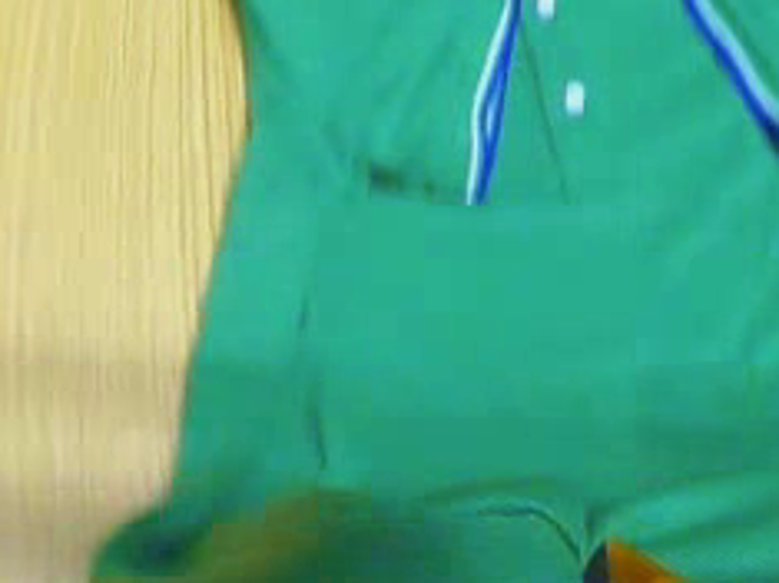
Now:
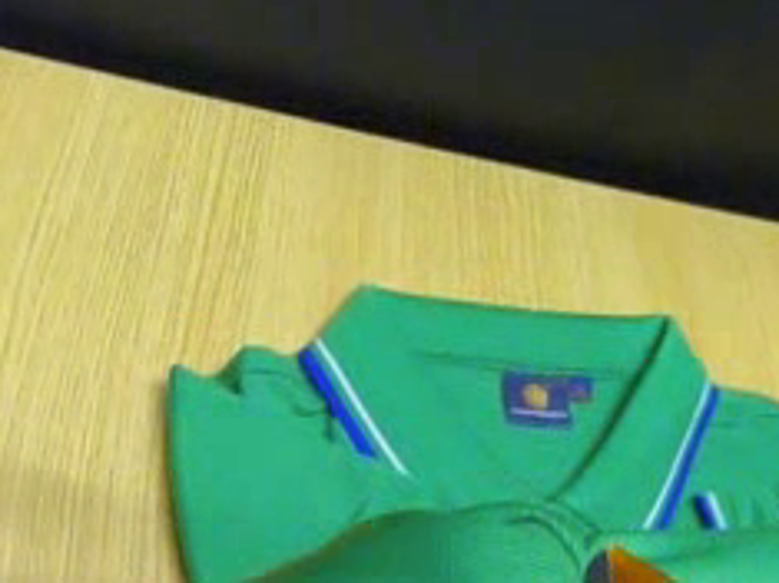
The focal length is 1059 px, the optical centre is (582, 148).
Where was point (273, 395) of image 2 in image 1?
out of view
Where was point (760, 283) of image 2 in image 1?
out of view
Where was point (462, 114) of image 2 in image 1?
out of view
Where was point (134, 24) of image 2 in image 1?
out of view
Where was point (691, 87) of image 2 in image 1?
out of view
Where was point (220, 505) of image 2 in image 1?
out of view
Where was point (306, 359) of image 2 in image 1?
out of view
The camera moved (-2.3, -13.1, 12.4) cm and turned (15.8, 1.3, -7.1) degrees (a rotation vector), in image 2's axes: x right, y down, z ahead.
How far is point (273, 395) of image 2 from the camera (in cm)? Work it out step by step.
Same point in image 1: out of view, so can't triangulate
Estimated depth ≈ 35.0 cm
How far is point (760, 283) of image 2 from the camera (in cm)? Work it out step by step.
Same point in image 1: out of view, so can't triangulate
Estimated depth ≈ 51.9 cm
